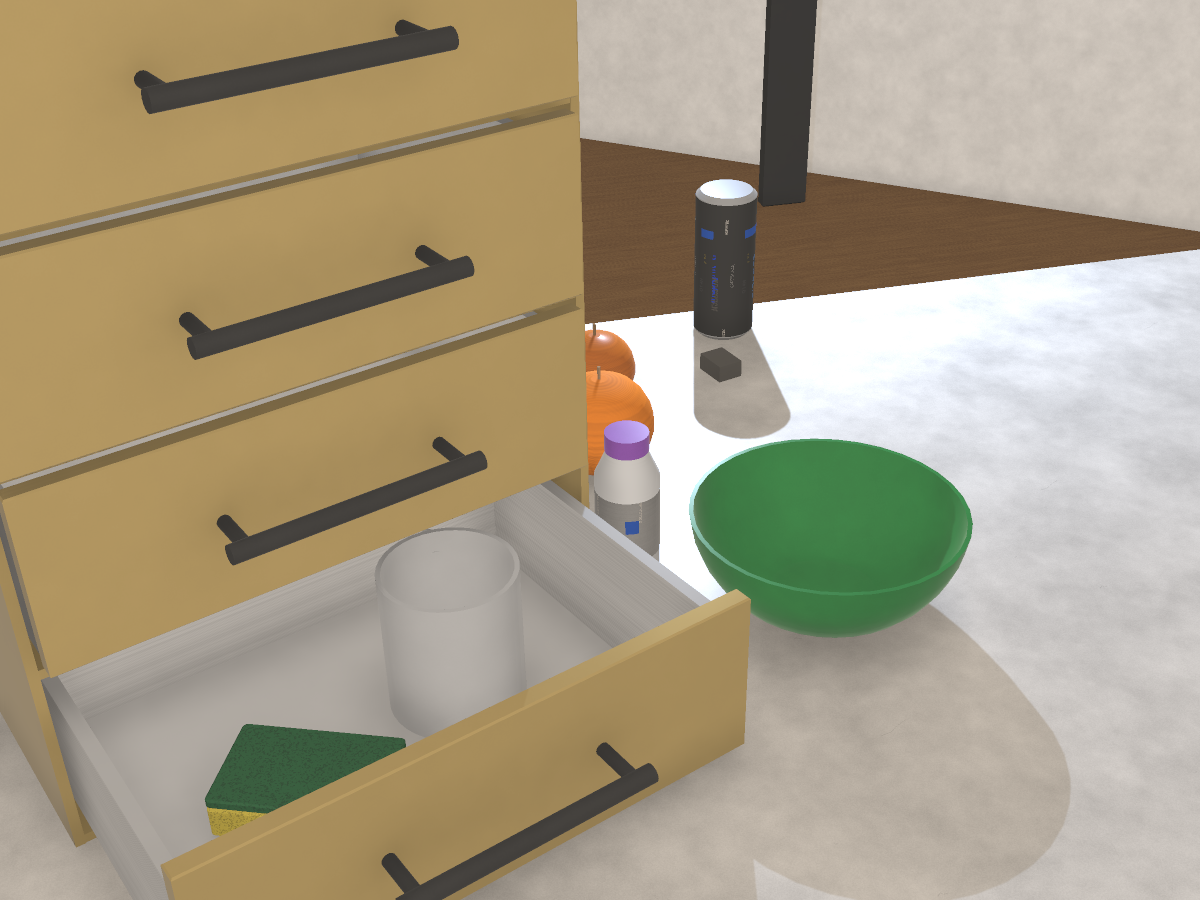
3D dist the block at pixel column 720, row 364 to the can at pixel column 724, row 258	3.8 inches
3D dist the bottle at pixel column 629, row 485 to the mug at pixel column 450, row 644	7.7 inches
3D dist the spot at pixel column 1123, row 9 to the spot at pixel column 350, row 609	117.1 inches
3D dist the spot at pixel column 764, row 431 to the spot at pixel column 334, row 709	17.5 inches
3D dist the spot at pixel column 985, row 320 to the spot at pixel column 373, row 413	28.7 inches
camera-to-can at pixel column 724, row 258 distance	49.3 inches
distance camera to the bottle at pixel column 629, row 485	37.6 inches
